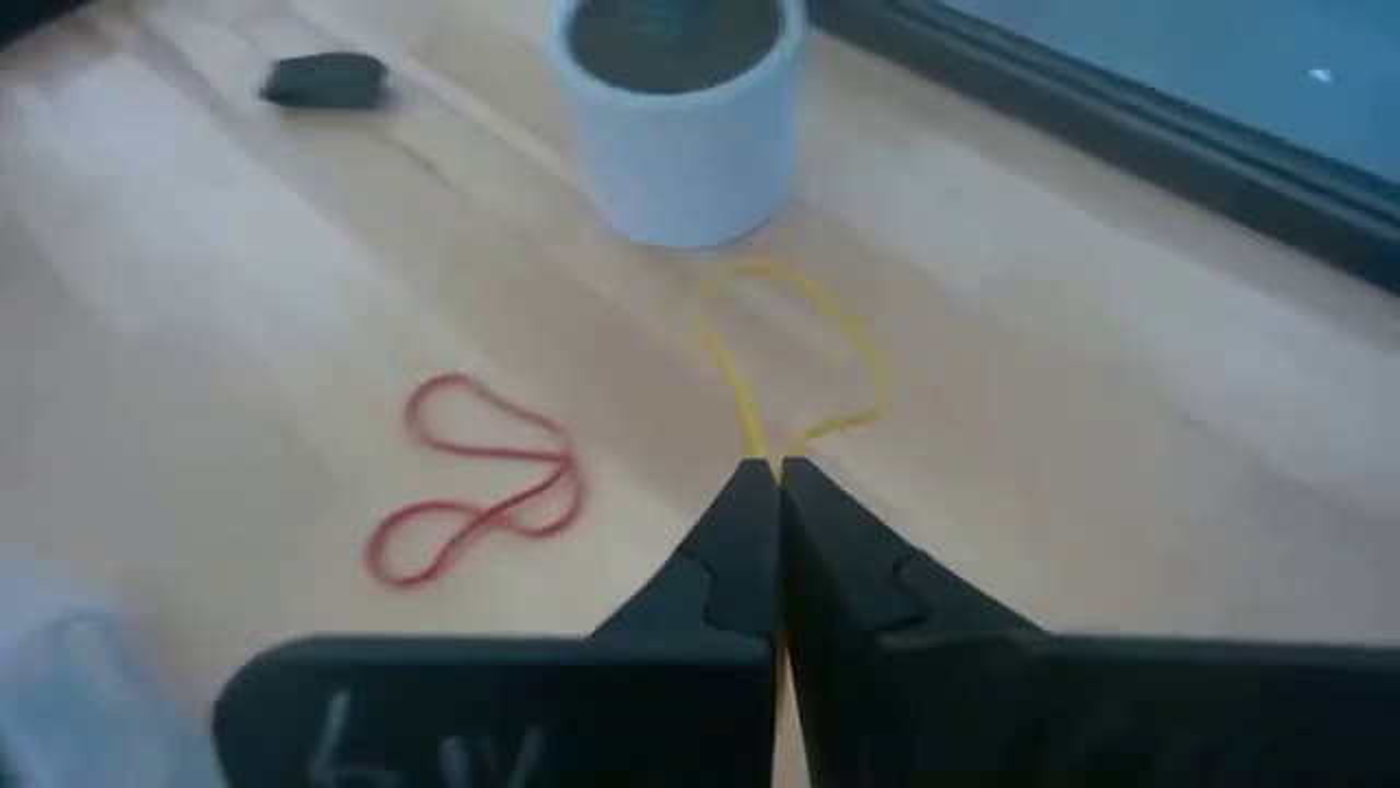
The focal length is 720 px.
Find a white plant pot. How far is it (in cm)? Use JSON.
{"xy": [674, 119], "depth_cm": 24.2}
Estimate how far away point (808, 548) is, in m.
0.079
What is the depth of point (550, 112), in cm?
34.9
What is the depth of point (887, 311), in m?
0.280
